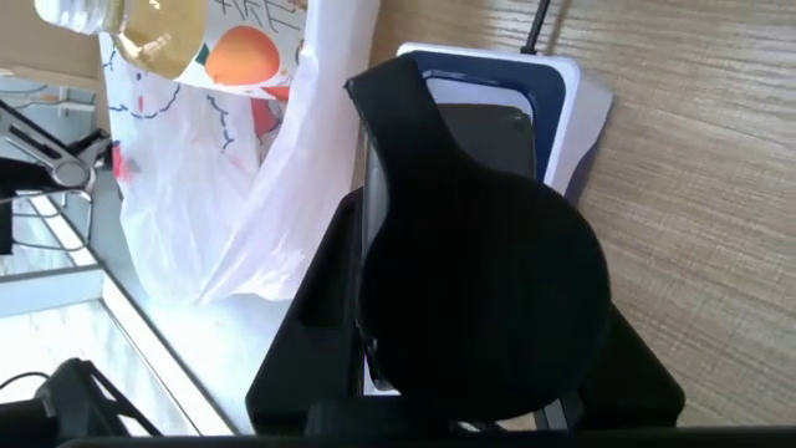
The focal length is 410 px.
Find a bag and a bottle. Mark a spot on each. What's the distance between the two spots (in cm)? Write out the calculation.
Bag: at (233, 163), depth ≈ 33.8 cm
Bottle: at (217, 44), depth ≈ 22.2 cm
Gap in the image plane ≈ 6.2 cm
Depth gap = 33.8 - 22.2 = 11.6 cm
Total distance = √(gap in the image plane² + depth gap²) = √(6.2² + 11.6²) = 13.2 cm
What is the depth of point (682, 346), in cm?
19.4
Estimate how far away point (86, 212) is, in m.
2.650
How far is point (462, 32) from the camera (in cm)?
25.7
